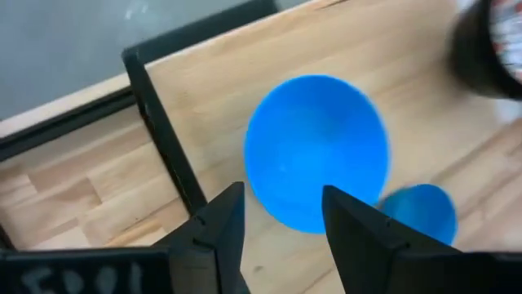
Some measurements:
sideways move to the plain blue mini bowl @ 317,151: 4 cm to the right
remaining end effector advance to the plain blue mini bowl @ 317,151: 12 cm
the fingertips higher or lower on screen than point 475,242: higher
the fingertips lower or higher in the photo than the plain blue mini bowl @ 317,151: lower
